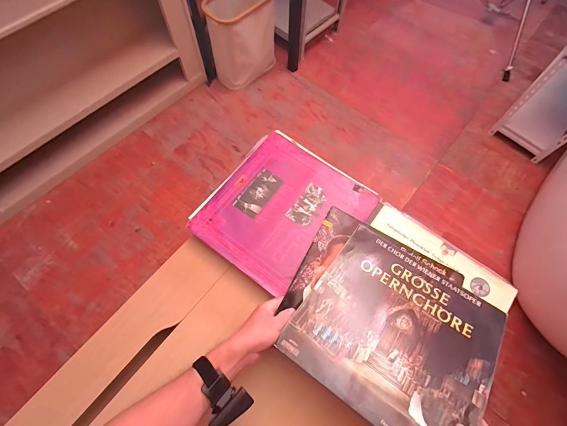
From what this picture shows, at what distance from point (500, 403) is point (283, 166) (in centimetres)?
136.9

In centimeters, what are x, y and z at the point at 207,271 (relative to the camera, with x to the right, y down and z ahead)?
(-16.3, 12.6, 65.9)

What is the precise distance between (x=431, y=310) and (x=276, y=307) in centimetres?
28.7

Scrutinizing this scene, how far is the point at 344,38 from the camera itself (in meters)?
2.066

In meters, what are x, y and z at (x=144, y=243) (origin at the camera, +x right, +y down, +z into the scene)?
(-0.679, 0.148, 1.492)

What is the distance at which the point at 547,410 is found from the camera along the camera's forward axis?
1.243 metres

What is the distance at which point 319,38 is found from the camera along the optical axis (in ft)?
6.667

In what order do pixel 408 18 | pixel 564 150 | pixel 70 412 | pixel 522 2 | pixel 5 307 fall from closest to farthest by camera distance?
pixel 70 412
pixel 5 307
pixel 564 150
pixel 522 2
pixel 408 18

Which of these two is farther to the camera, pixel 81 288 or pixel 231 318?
pixel 81 288

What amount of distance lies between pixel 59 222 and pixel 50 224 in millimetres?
55

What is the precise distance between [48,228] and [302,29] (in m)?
1.703

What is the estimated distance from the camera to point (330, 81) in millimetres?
1907

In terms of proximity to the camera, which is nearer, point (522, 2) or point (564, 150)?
point (564, 150)

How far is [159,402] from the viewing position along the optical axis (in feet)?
1.328

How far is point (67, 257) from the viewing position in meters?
1.422

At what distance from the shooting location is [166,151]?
1735 millimetres

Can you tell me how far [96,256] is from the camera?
1442 mm

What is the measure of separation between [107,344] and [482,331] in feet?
2.310

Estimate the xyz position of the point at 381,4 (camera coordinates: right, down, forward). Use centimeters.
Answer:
(71.3, -151.2, 221.8)

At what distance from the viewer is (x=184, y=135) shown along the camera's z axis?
5.822 feet

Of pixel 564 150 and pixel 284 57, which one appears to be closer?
pixel 564 150

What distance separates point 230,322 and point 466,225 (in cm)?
136.1

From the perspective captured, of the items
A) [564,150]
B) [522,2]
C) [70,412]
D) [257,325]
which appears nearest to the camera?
[257,325]
